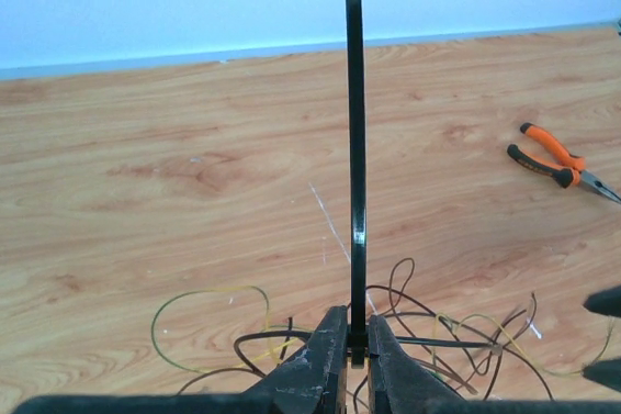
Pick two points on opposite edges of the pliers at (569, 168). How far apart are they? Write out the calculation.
Physical size ≈ 4.5 cm
Edge pixels: (559, 185), (577, 156)
Size in the image = √((577 - 559)² + (185 - 156)²) = 34 px
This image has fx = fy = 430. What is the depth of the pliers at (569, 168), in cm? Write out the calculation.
Depth = focal length · physical size / size in the image = 430 · 4.5 / 34 = 56.9 cm
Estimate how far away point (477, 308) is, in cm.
46.4
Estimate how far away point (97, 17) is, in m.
0.447
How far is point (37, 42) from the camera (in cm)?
45.2
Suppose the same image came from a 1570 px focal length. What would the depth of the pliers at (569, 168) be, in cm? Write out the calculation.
Depth = focal length · physical size / size in the image = 1570 · 4.5 / 34 = 207.8 cm
